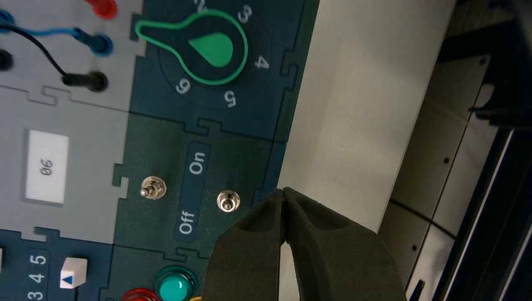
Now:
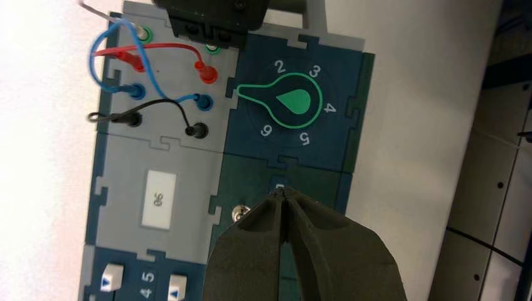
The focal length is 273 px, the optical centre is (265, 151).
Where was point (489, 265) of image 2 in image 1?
[426, 237]
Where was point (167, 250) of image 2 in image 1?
[61, 228]
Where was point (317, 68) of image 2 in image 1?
[248, 11]
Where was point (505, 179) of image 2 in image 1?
[451, 154]
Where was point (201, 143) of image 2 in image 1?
[98, 99]
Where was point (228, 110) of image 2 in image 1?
[133, 57]
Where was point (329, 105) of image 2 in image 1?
[260, 59]
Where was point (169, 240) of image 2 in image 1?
[63, 216]
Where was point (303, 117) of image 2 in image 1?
[224, 70]
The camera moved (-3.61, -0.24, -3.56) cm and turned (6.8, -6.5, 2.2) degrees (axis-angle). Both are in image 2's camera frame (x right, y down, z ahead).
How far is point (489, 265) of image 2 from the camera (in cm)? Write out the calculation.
Match in image 1: (426, 237)
Lens distortion: small
With the camera's turn undone = (426, 237) rotated by (-6.8, 6.5, -2.2) degrees = (485, 275)
Parallax in y = 275 - 265 = 10 px
Pixels from centre = 275 - 151 = 124 px
Depth = (focal length * move down - pixels from centre * move ahead) / parallax = (273 * (-0.24) - 124 * (-3.56)) / 10 = (-65.52 - (-441.44)) / 10 = 375.92 / 10 = 37.6 cm
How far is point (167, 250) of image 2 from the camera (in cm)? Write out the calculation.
Match in image 1: (61, 228)
Lens distortion: small
With the camera's turn undone = (61, 228) rotated by (-6.8, 6.5, -2.2) degrees = (102, 264)
Parallax in x = 102 - 167 = -65 px
Pixels from centre = 102 - 265 = -163 px
Depth = (focal length * move right - pixels from centre * move ahead) / parallax = (273 * (-3.61) - (-163) * (-3.56)) / (-65) = (-985.53 - 580.28) / (-65) = -1565.81 / (-65) = 24.1 cm
